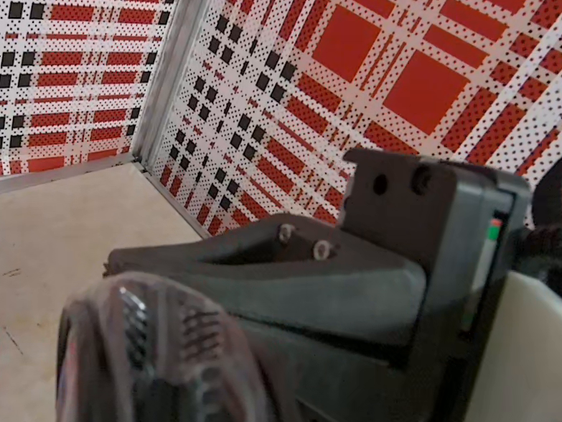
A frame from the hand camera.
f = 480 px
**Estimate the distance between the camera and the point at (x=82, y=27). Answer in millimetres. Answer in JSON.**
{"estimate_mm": 653}

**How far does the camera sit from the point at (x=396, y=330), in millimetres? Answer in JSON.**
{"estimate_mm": 147}

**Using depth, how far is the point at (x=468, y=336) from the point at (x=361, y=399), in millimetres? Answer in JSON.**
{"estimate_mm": 34}

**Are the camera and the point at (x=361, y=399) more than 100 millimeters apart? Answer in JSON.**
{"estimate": true}

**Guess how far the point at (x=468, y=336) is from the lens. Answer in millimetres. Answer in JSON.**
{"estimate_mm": 156}

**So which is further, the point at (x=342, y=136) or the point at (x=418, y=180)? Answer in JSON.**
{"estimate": "point at (x=342, y=136)"}

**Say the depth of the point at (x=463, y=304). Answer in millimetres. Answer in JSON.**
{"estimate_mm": 152}

